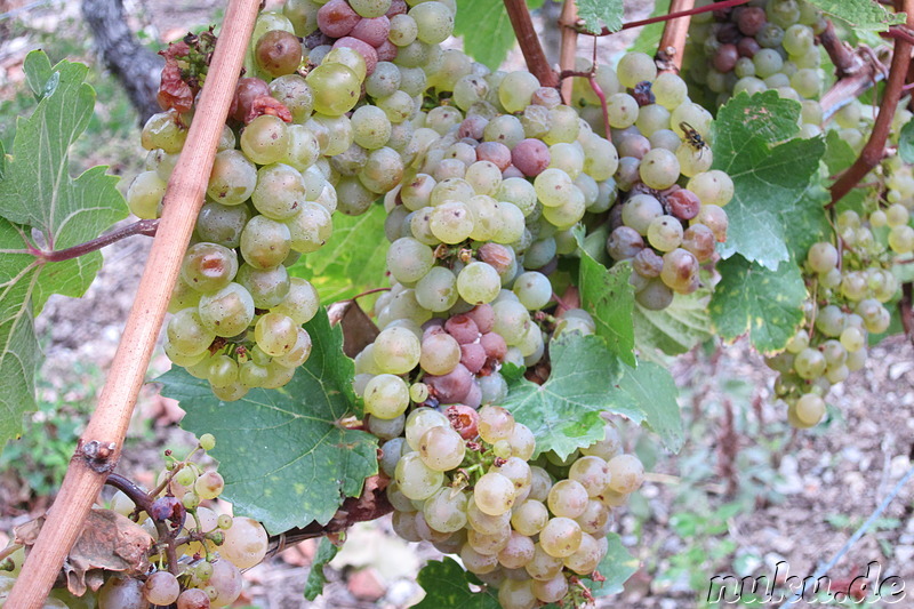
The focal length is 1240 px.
> The withered leaf @ (x=98, y=549) or the grape cluster @ (x=507, y=499), which one's closer?
The withered leaf.
> is the camera less than 27 inches away from the green grape @ (x=334, y=88)
Yes.
> The spot at (x=760, y=154): more than 9.9 inches from the lens or not?
Yes.
> Tell me the distance between the camera and the grape leaf @ (x=286, y=437). Use inches.
About 17.3 inches.
